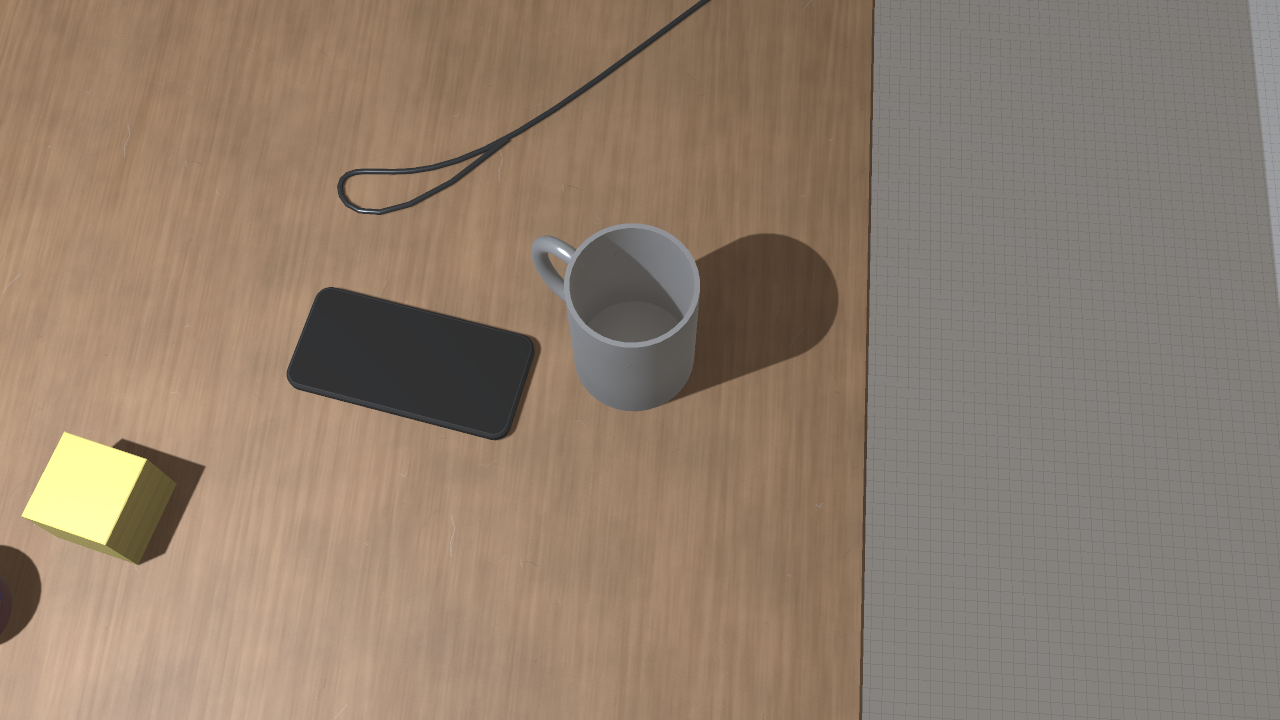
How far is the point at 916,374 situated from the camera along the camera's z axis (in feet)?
5.083

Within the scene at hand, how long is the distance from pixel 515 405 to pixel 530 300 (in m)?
0.073

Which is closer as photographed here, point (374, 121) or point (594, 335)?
point (594, 335)

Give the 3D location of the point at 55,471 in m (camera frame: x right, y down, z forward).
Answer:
(-0.330, 0.063, 0.760)

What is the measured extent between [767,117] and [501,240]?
19.7cm

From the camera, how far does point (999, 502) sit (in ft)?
4.902

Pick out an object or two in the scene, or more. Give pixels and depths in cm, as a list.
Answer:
- mug [627, 305]: 84.7 cm
- block [100, 498]: 75.4 cm

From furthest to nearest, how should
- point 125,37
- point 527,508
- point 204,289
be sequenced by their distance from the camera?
point 125,37 > point 204,289 > point 527,508

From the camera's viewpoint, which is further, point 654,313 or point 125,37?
point 125,37

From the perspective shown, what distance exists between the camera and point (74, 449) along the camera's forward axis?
2.507ft

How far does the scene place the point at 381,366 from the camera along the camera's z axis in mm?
828

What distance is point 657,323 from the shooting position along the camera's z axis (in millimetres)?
842

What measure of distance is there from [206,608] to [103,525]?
0.078m

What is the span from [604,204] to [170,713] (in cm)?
40.4

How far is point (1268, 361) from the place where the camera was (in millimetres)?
1552

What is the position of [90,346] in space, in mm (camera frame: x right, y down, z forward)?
(-345, -8, 843)

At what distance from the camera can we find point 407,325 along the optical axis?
838 mm

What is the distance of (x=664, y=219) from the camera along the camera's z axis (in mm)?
873
